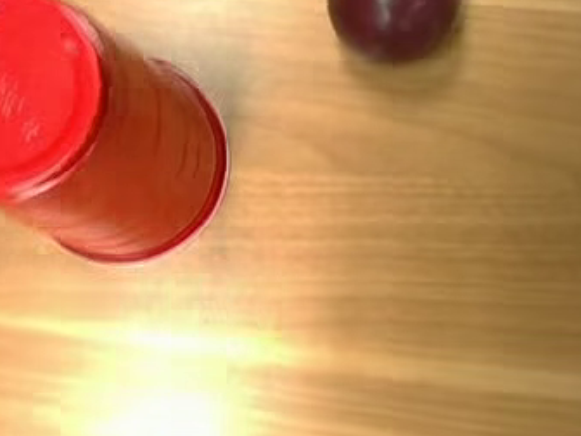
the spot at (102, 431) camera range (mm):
294
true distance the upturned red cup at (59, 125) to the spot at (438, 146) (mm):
166
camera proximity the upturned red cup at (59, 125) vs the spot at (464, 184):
upturned red cup at (59, 125)
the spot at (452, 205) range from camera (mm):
293
